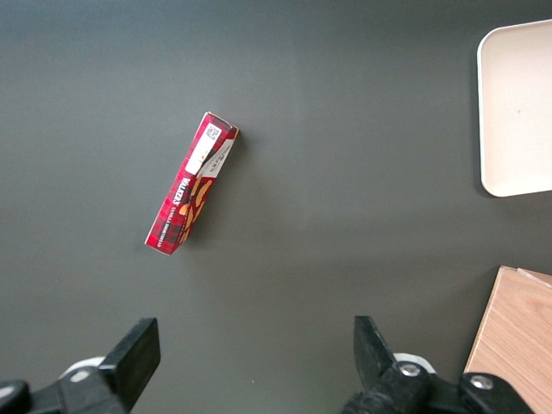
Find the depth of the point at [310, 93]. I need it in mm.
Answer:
541
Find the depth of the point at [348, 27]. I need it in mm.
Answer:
522
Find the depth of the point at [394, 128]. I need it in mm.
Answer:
550
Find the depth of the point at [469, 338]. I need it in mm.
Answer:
611
